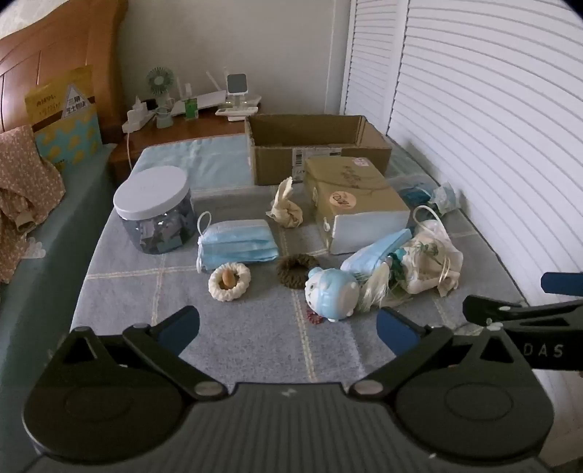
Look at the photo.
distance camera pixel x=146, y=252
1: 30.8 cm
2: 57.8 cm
1
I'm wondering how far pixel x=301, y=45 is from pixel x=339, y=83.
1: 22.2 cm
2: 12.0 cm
1
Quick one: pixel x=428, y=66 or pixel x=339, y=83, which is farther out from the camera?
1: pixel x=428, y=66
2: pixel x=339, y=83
2
